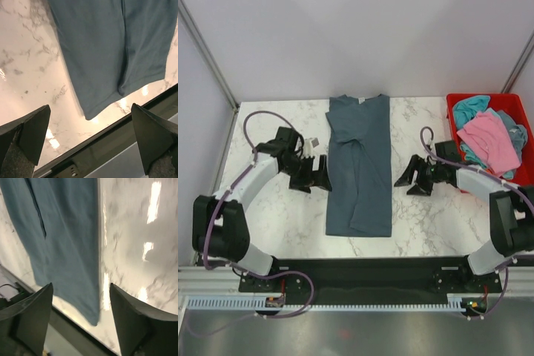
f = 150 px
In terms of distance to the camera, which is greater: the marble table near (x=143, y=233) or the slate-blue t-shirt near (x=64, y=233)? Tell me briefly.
The slate-blue t-shirt lies farther out.

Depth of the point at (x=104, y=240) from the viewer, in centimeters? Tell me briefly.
Maybe 18.5 centimeters.

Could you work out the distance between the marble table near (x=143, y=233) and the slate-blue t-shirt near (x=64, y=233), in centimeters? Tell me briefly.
I get 11.9 centimeters.

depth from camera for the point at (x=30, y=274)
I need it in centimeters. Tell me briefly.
The depth is 45.3 centimeters.

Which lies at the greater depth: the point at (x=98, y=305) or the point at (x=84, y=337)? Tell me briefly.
Probably the point at (x=84, y=337).

